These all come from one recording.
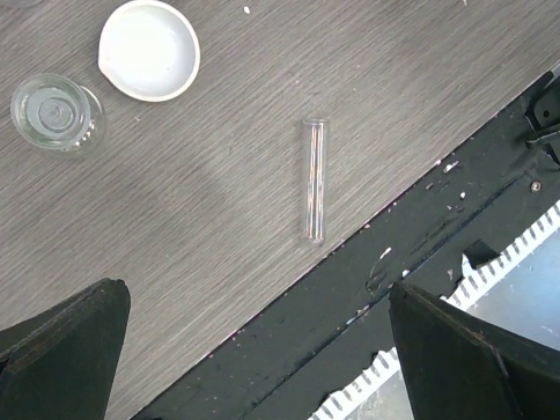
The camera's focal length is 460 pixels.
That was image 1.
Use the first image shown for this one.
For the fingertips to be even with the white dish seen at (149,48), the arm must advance 21.2 centimeters.
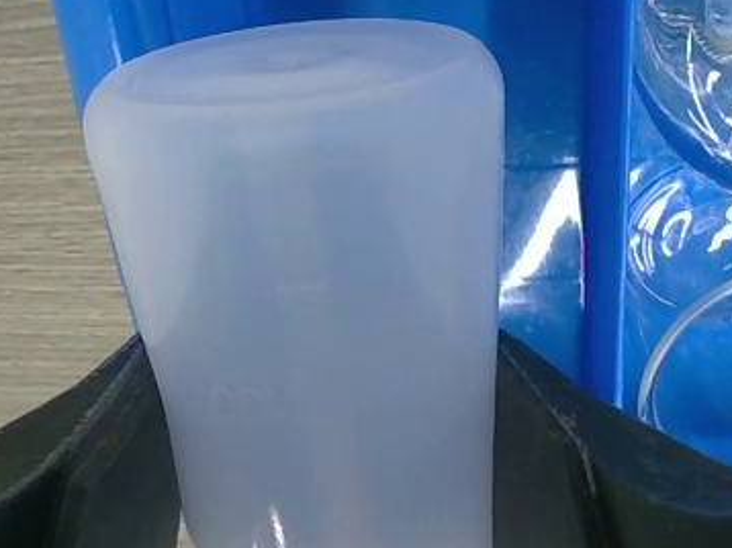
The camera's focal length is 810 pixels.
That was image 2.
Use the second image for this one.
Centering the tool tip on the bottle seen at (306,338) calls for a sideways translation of 0.3 centimeters left.
